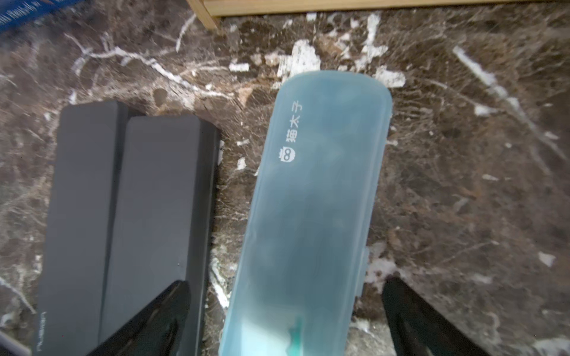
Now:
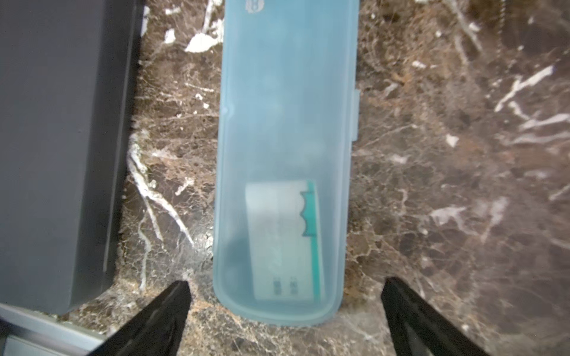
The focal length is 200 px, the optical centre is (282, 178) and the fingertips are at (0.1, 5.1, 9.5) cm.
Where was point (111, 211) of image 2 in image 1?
[199, 319]
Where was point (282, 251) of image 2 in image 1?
out of view
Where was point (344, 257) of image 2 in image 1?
out of view
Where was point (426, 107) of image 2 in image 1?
[507, 222]
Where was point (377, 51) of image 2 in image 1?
[440, 166]
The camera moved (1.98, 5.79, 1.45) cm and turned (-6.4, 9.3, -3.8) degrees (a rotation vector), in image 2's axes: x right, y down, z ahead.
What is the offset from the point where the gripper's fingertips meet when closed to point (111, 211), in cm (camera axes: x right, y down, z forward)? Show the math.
In image 1: (199, 319)
Lens distortion: small, but non-square pixels can throw off triangulation
Depth by eye ~ 12.8 cm
Right of the camera ~ -11.0 cm
Down from the camera ~ 1.9 cm
From the fingertips = (right, down, depth) - fingertips = (-11.0, 1.9, 12.8) - (0.1, 5.1, 9.5) = (-11.1, -3.2, 3.3) cm
Between the fingers? no
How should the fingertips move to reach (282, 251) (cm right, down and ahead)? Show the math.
In image 1: out of view, so can't triangulate
Depth by eye ~ 11.0 cm
Right of the camera ~ 0.0 cm
Down from the camera ~ 3.7 cm
From the fingertips = (right, down, depth) - fingertips = (0.0, 3.7, 11.0) - (0.1, 5.1, 9.5) = (-0.1, -1.4, 1.5) cm
Between the fingers? no
